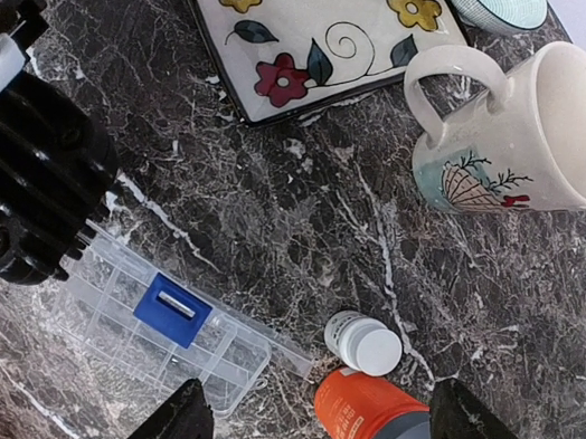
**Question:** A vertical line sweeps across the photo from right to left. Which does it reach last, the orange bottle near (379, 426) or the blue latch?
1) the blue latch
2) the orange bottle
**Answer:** 1)

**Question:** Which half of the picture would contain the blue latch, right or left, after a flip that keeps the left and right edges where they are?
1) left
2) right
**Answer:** 1)

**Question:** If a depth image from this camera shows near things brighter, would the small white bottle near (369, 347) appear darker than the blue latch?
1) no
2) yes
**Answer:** 2)

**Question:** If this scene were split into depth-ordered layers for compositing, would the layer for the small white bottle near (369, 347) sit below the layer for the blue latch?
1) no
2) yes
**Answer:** 2)

